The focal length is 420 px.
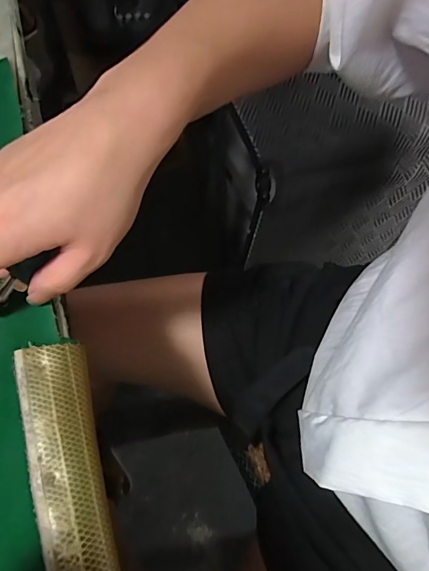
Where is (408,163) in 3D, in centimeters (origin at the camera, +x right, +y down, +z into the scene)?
(38.0, -23.8, 94.0)

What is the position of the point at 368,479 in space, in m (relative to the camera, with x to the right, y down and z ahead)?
(0.078, 0.105, 0.227)

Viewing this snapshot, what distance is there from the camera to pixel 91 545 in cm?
20.4

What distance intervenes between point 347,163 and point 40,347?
32.51 inches

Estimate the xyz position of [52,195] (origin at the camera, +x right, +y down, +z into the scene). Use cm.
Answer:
(-8.0, -4.1, 19.7)

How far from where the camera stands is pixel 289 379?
1.261 ft

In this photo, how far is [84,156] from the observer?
19.8cm

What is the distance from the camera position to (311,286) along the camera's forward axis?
0.45 m

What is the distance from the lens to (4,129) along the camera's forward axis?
0.31m

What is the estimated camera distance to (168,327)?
442 mm

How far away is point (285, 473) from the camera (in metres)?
0.39

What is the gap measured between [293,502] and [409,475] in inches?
8.31

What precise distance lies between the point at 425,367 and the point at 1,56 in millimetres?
379

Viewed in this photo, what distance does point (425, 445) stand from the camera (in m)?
0.20

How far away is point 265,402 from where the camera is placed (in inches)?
15.78

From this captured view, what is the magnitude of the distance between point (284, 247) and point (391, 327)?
0.76 meters
